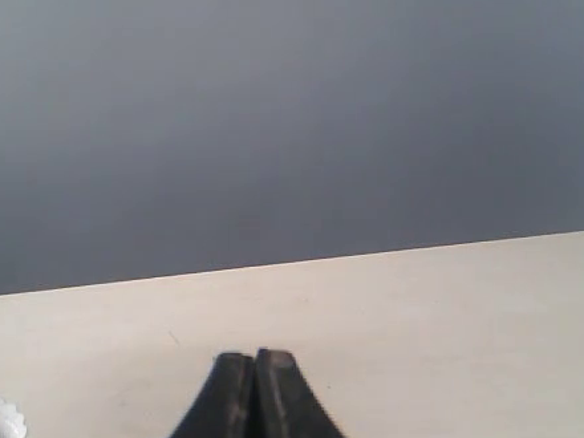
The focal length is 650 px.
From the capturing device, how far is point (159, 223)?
1001 mm

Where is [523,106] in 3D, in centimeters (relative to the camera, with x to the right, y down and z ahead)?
(32.2, -15.6, 93.8)

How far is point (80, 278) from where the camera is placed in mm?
1039

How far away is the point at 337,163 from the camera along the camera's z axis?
96.4 centimetres

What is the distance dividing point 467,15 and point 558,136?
0.714 ft

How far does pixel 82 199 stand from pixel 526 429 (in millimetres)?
745

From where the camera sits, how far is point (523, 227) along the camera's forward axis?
100.5 centimetres

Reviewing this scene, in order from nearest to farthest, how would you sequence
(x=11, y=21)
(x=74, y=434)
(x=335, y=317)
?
1. (x=74, y=434)
2. (x=335, y=317)
3. (x=11, y=21)

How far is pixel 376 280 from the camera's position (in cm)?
65.4

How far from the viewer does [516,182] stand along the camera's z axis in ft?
3.208

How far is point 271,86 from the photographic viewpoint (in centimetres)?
92.3

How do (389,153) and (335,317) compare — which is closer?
(335,317)

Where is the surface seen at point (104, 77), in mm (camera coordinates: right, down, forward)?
(-266, -200, 918)

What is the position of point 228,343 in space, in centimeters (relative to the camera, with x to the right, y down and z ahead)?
(-5.5, 10.9, 57.1)

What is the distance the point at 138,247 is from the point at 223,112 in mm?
257

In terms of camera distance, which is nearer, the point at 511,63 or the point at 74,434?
the point at 74,434

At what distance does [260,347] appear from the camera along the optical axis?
0.561m

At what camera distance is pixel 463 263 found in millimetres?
669

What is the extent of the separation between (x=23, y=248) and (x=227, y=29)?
1.552 feet

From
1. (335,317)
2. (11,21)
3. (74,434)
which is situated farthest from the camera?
(11,21)

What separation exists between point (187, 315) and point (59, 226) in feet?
1.531

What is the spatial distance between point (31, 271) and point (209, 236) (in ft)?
0.976

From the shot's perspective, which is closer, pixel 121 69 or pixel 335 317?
pixel 335 317
